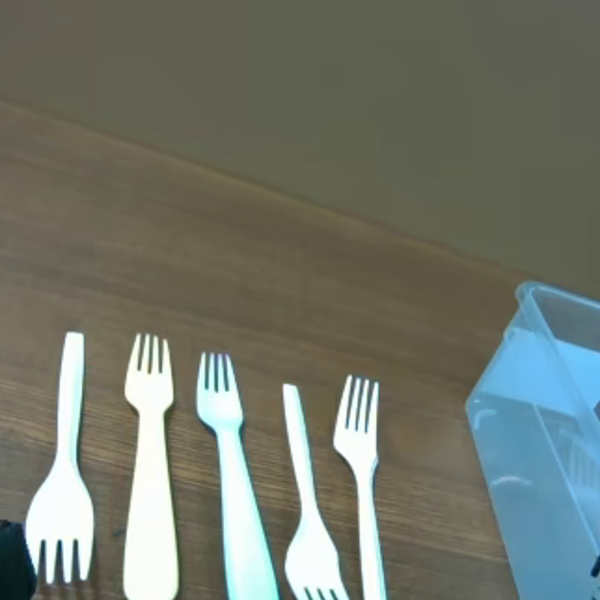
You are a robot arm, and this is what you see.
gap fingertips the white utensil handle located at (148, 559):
185 millimeters
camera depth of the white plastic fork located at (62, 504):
259 millimeters
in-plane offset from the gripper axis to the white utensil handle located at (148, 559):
73 millimeters to the left, 124 millimeters down
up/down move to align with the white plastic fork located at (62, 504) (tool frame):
106 millimeters down
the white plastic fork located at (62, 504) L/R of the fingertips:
Left
